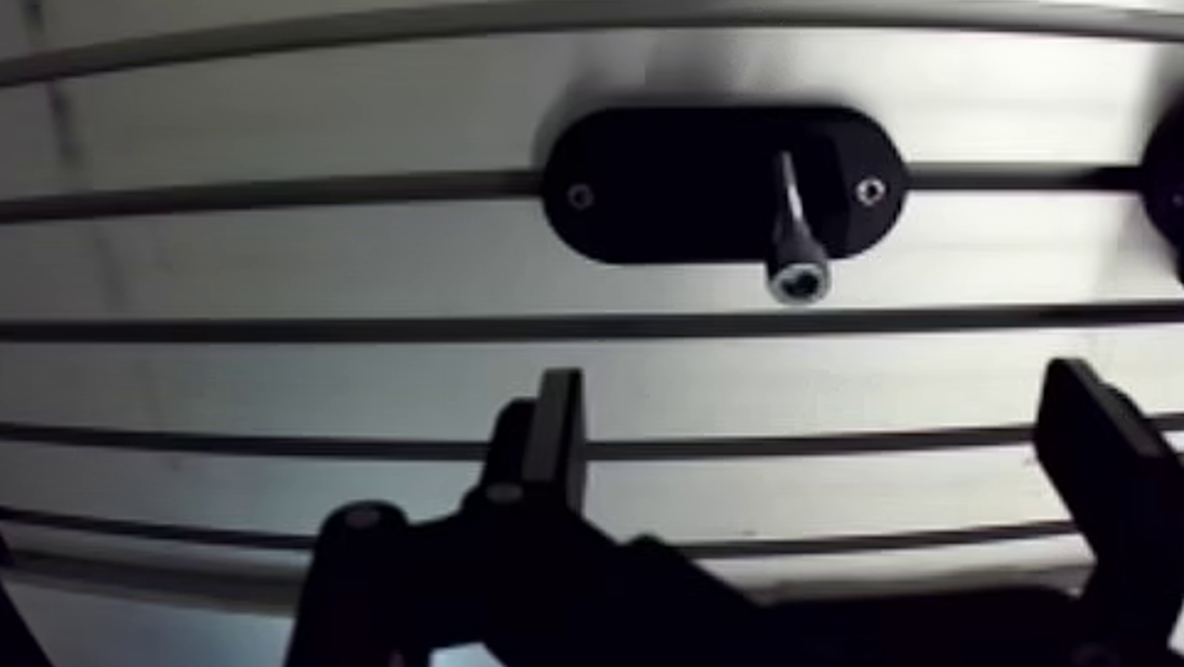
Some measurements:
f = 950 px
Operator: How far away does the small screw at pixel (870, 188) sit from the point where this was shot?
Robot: 264 millimeters.
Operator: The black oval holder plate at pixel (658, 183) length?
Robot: 104 millimeters.
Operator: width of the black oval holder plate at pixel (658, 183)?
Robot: 43 millimeters.
